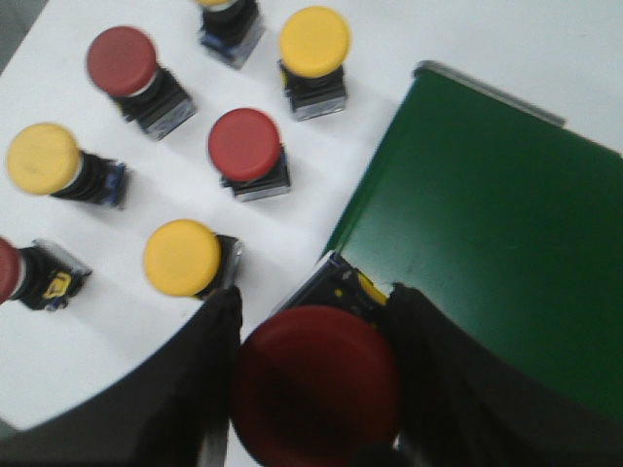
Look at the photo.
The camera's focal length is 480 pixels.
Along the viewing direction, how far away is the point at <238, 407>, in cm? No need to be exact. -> approximately 10 cm
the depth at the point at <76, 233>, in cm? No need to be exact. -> approximately 32 cm
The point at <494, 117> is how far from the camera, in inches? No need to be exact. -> approximately 10 in
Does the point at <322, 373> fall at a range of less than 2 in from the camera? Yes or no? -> no
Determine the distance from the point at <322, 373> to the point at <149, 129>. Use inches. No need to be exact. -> approximately 10 in
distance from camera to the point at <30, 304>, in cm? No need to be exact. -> approximately 28 cm
